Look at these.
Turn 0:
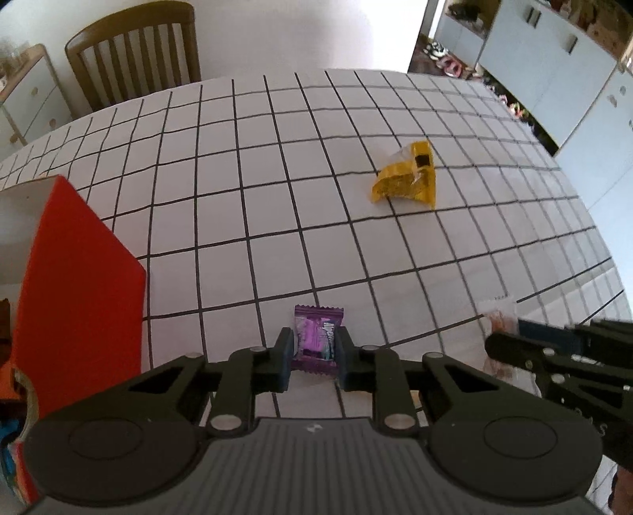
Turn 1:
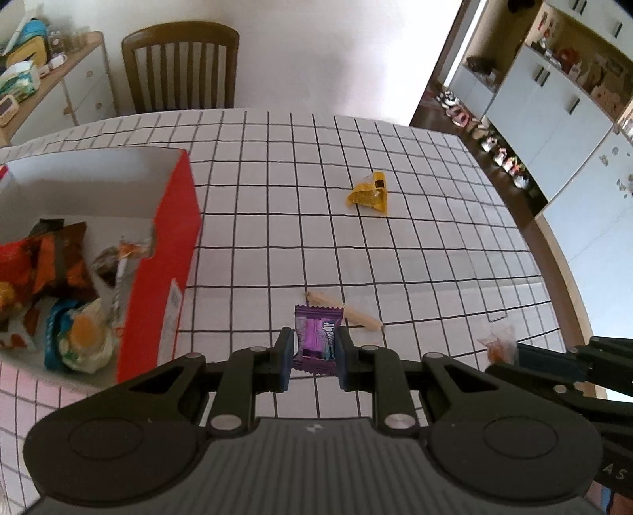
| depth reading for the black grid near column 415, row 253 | 34.6cm |
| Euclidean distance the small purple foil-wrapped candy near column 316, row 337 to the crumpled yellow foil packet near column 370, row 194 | 23.6cm |
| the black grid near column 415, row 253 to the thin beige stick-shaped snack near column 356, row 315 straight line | 11.9cm |
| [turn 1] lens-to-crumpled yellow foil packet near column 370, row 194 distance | 34.5cm |
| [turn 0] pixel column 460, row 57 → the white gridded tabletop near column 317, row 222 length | 258.9cm |
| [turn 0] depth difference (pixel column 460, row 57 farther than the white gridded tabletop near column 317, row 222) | 156.2cm |
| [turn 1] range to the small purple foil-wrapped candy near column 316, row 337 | 15.5cm |
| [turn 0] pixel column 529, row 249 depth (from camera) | 21.9cm |
